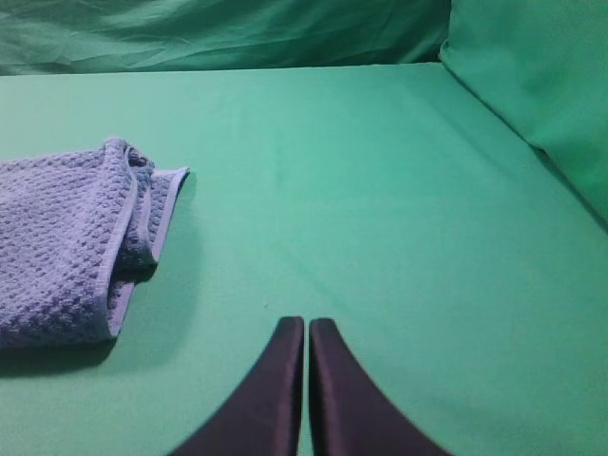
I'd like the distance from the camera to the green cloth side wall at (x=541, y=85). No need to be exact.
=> Its depth is about 44 cm.
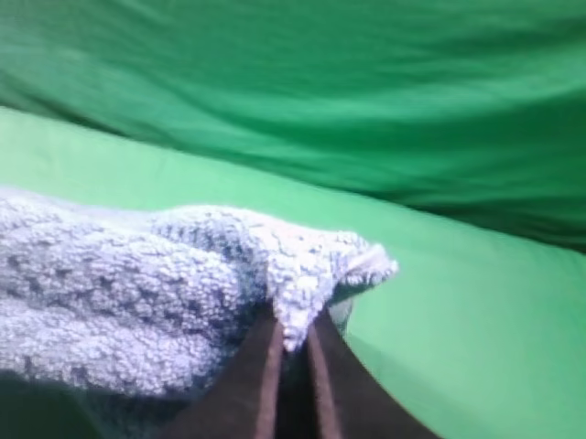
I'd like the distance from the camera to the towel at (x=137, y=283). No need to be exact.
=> Its depth is about 12 cm.
